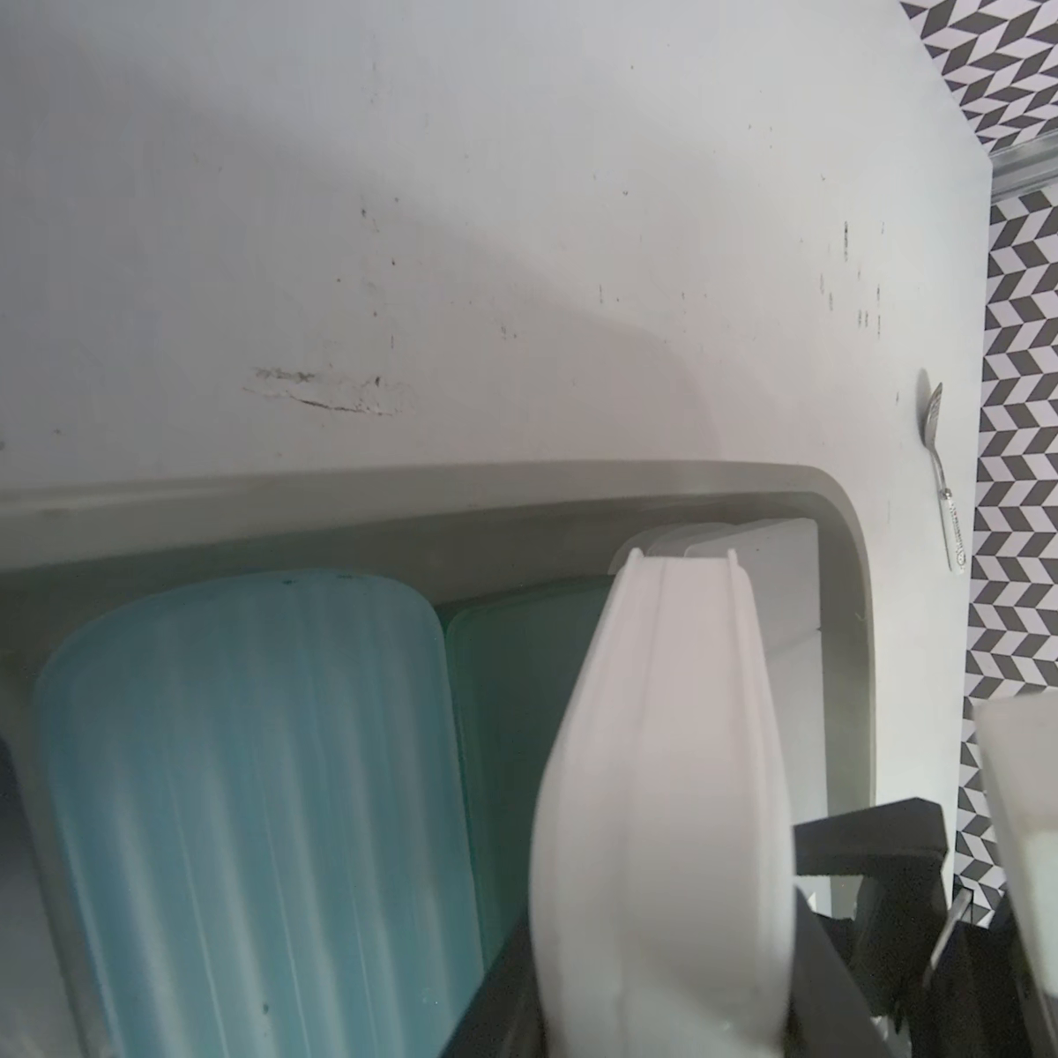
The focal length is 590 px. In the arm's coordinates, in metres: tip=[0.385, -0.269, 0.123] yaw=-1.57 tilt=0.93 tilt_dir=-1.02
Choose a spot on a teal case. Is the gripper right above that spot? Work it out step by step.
Teal case: at (251, 778)
Spot straight below the gripper: (388, 765)
Gap right in the image ≈ -0.029 m
Gap up in the image ≈ 0.005 m (measured parallel to the ground, though from here the point appears below the landing spot)
Image right, in the arm's axes = (cos(yaw), sin(yaw)) = (cos(-1.57), sin(-1.57)) = (0.001, -1.000)
Image up, in the arm's axes = (-sin(yaw), cos(yaw)) = (1.000, 0.001)
Move = gap right × image right + gap up × image up = -0.029 × (0.001, -1.000) + 0.005 × (1.000, 0.001) = (0.005, 0.029) m
Goal = tip + move = (0.385, -0.269) + (0.005, 0.029) = (0.390, -0.240) m
Distance to move = √(0.005² + 0.029²) = 0.029 m
Lined up (within 0.02 m)? 0.029 ≥ 0.02, so no
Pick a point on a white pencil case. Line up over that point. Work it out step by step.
White pencil case: at (654, 778)
Spot straight below the gripper: (388, 765)
Gap right in the image ≈ -0.012 m (measured parallel to the ground, though from here the point appears right of the landing spot)
Gap up in the image ≈ 0.024 m (measured parallel to the ground, though from here the point appears below the landing spot)
Image right, in the arm's axes = (cos(yaw), sin(yaw)) = (cos(-1.57), sin(-1.57)) = (0.001, -1.000)
Image up, in the arm's axes = (-sin(yaw), cos(yaw)) = (1.000, 0.001)
Move = gap right × image right + gap up × image up = -0.012 × (0.001, -1.000) + 0.024 × (1.000, 0.001) = (0.024, 0.012) m
Goal = tip + move = (0.385, -0.269) + (0.024, 0.012) = (0.409, -0.257) m
Distance to move = √(0.024² + 0.012²) = 0.027 m
Already lined up (within 0.02 m)? 0.027 ≥ 0.02, so no
